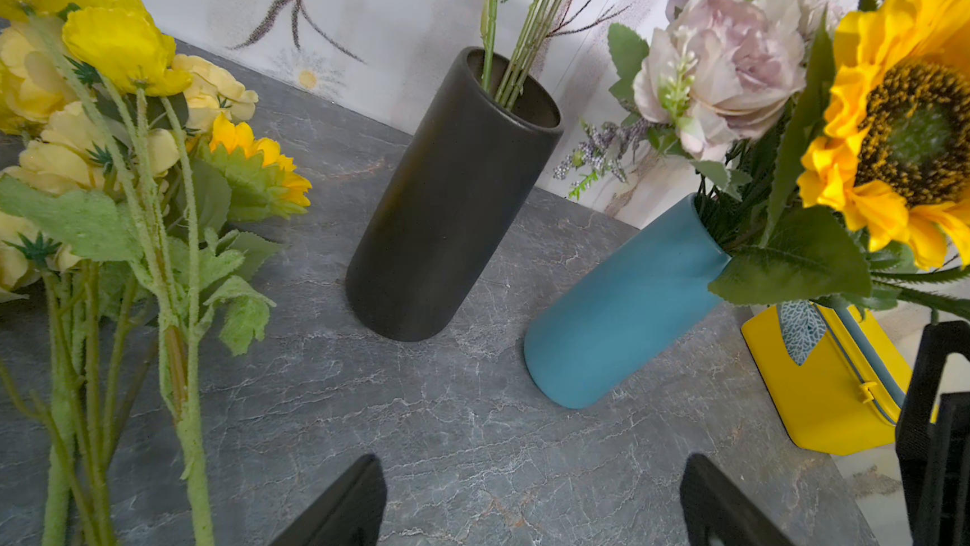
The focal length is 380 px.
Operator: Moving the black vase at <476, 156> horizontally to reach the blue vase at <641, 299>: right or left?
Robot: right
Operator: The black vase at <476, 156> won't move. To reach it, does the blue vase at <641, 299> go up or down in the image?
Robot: up
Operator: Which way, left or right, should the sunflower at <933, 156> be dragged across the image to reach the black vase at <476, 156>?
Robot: left
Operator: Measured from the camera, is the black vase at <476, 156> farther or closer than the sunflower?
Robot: farther
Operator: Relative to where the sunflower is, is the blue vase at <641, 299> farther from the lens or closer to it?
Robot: farther
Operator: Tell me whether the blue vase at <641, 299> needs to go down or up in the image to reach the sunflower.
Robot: up
